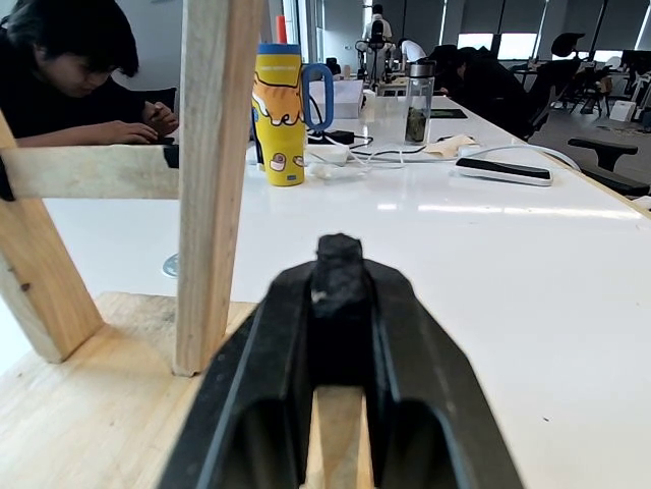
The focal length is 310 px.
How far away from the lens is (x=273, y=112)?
43.9 centimetres

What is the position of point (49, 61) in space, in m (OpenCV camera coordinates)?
(-0.698, -0.493, 0.752)

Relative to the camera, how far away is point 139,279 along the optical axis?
0.271 meters

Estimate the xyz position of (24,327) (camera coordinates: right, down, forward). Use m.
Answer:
(-0.173, 0.038, 0.174)

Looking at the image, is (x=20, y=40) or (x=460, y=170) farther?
(x=20, y=40)

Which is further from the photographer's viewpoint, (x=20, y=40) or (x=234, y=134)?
(x=20, y=40)

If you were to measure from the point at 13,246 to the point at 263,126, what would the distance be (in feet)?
1.150

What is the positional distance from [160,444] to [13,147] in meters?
0.161

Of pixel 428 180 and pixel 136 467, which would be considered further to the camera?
pixel 428 180

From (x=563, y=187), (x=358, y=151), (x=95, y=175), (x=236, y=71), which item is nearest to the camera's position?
(x=236, y=71)

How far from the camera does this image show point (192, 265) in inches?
5.96

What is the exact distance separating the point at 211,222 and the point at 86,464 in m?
0.113

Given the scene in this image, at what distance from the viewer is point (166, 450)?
13.2 centimetres

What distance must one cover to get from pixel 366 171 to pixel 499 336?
0.377 metres

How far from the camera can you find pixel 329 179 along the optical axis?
19.44 inches

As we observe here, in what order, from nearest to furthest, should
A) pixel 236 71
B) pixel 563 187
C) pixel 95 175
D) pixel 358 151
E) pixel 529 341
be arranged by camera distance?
1. pixel 236 71
2. pixel 95 175
3. pixel 529 341
4. pixel 563 187
5. pixel 358 151

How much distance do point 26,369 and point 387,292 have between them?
0.209 metres

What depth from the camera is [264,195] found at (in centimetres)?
44.3

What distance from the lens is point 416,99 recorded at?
67.7cm

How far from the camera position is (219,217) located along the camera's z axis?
141 millimetres

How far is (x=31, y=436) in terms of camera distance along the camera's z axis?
0.136m

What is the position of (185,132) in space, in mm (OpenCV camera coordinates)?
(-57, -50, 123)

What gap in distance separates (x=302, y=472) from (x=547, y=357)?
195 millimetres
